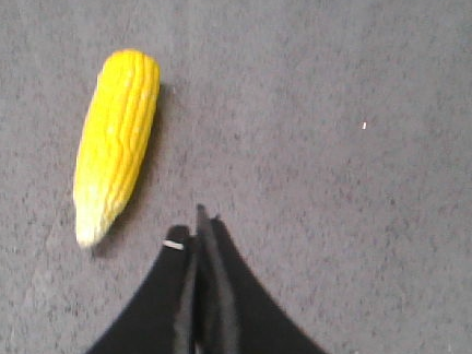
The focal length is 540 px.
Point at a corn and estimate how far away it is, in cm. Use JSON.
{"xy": [122, 103], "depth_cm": 40.3}
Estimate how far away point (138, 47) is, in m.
0.53
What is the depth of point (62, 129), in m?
0.45
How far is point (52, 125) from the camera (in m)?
0.45
